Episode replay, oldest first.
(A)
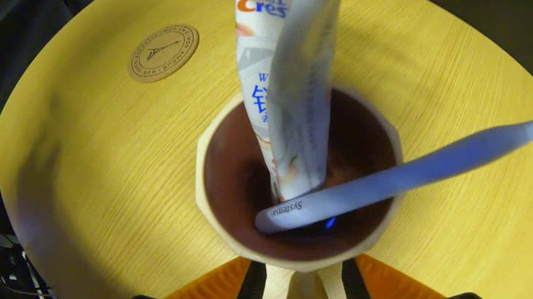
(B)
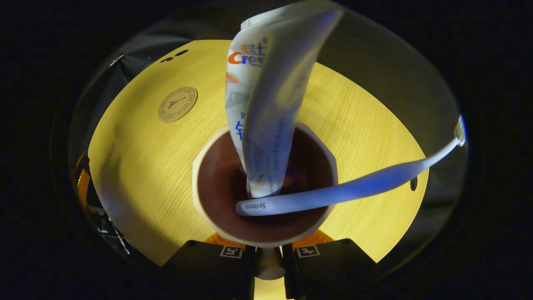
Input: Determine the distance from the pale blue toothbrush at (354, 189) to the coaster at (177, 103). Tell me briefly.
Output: roughly 0.283 m
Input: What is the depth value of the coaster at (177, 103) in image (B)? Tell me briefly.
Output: That's 0.192 m.
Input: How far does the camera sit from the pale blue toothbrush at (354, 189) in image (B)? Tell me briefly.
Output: Somewhere near 0.042 m.
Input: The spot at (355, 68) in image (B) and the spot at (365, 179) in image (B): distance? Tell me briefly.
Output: Looks like 0.283 m.
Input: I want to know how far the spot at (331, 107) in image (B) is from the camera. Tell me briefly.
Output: The depth is 0.204 m.
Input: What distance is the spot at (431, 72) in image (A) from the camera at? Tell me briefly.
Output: 0.180 m or so.
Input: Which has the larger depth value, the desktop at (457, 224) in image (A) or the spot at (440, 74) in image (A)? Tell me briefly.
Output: The spot at (440, 74) in image (A) is farther.
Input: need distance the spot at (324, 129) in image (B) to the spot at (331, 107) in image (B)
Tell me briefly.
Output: roughly 0.059 m
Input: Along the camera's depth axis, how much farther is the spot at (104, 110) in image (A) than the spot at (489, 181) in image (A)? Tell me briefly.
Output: Around 0.077 m deeper.
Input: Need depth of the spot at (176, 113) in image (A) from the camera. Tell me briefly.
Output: The spot at (176, 113) in image (A) sits about 0.203 m away.
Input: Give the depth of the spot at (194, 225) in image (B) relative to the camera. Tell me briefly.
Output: It's roughly 0.144 m from the lens.
